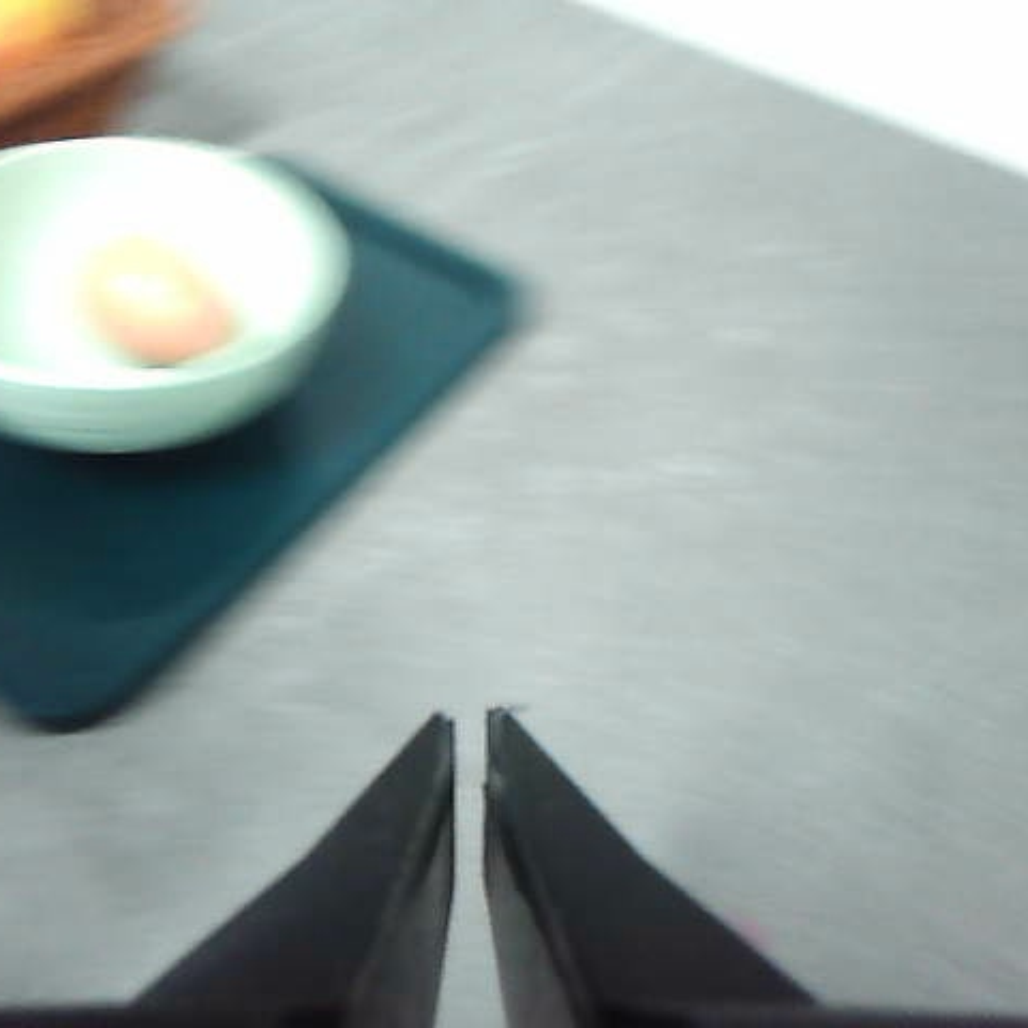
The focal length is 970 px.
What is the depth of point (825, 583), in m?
0.354
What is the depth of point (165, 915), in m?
0.244
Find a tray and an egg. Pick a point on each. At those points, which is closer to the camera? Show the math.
Tray: pixel (61, 568), depth ≈ 30.0 cm
Egg: pixel (153, 305), depth ≈ 33.2 cm
Compare the depths: 30.0 < 33.2
Closer: tray
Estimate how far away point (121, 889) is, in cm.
24.6
